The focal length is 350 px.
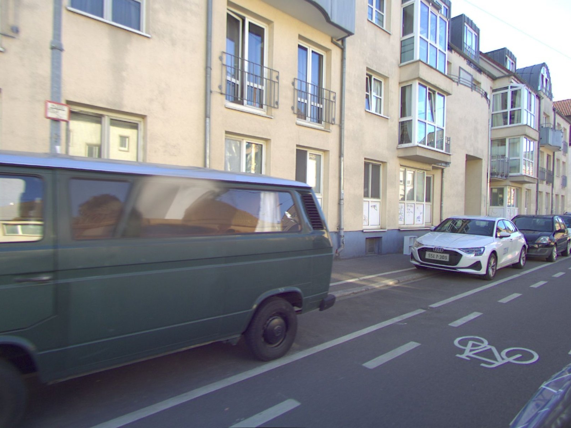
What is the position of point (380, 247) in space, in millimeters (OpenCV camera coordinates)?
(3136, 1059, 11910)

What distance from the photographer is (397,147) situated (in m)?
12.2

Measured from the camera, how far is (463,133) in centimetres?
1649

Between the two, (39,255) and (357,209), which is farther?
(357,209)

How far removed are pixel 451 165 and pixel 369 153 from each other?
22.4 feet

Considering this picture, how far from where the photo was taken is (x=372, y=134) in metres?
11.2

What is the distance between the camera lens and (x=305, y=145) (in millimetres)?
9420

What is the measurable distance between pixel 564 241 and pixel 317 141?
962 centimetres

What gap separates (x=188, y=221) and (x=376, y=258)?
706 cm

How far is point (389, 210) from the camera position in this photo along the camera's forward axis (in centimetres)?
1203

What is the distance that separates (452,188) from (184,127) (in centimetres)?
1323

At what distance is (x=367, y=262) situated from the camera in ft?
32.2

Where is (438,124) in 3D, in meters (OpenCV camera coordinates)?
(5.51, -3.12, 13.10)

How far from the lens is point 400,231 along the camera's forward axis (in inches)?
494

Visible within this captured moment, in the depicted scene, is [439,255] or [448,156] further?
[448,156]

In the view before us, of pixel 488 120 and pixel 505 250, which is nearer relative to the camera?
pixel 505 250

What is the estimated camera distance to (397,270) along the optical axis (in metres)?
8.77

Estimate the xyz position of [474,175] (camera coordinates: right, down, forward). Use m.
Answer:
(9.65, -1.89, 18.60)

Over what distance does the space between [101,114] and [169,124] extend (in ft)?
3.89

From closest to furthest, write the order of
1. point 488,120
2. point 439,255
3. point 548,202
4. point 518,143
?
point 439,255, point 488,120, point 518,143, point 548,202

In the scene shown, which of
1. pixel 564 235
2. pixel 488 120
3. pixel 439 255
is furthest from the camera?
pixel 488 120

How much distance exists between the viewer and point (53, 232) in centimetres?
229

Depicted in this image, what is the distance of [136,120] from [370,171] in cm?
754
